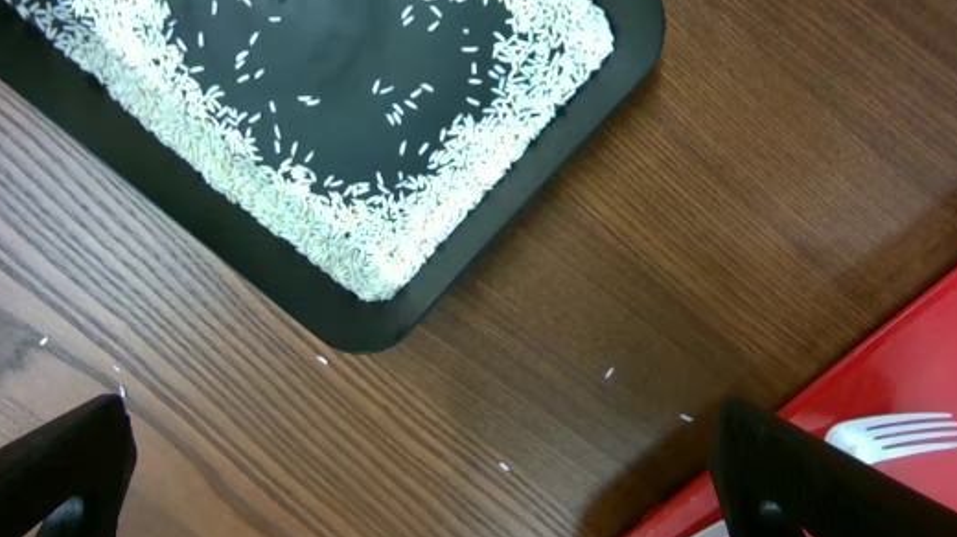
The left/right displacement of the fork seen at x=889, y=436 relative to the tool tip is 216 mm to the right.
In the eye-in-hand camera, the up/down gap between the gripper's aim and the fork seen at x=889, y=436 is 141 mm down.
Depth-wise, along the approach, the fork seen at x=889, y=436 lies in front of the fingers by 131 mm.
